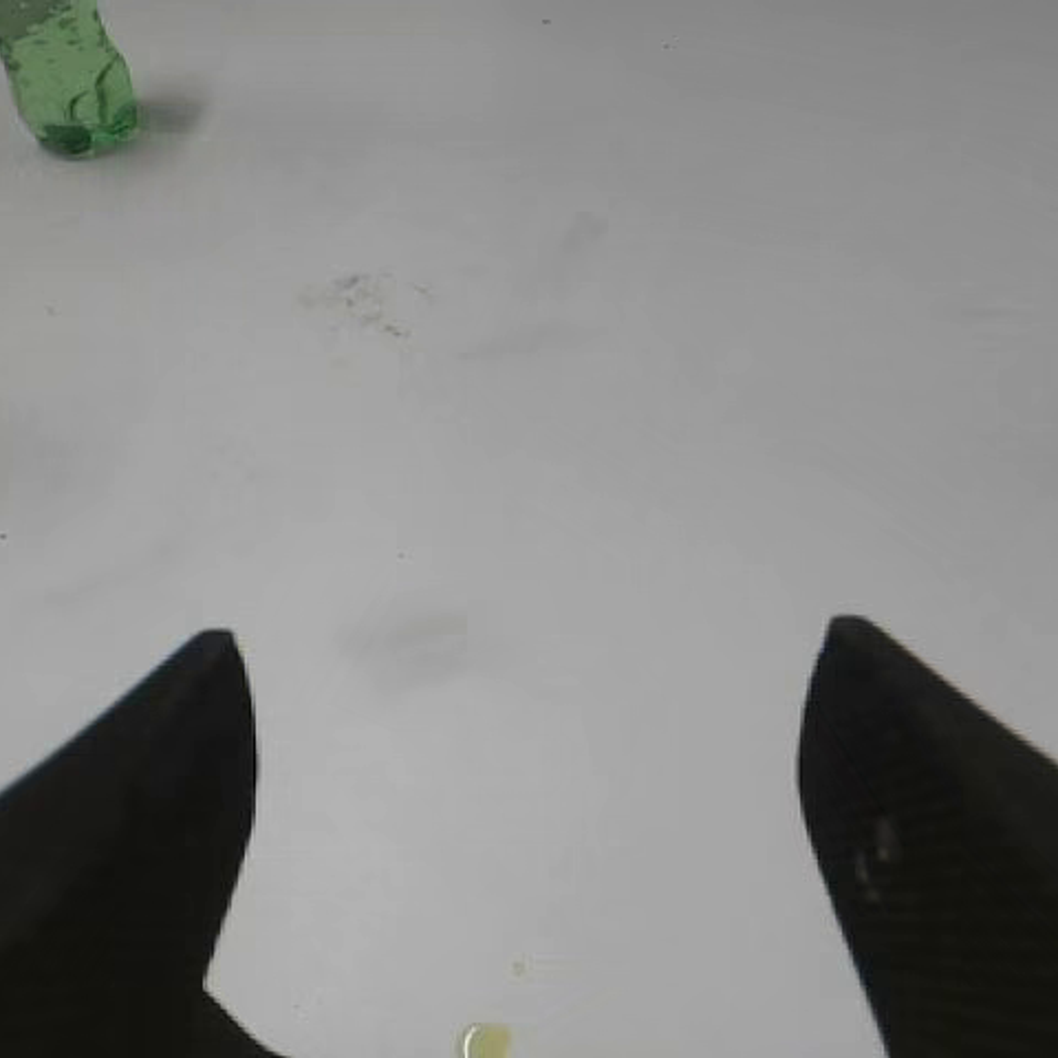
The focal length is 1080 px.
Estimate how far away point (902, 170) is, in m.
0.520
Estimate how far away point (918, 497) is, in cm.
40.1
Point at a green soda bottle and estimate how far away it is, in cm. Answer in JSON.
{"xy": [69, 76], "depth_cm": 54.9}
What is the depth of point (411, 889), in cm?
32.7
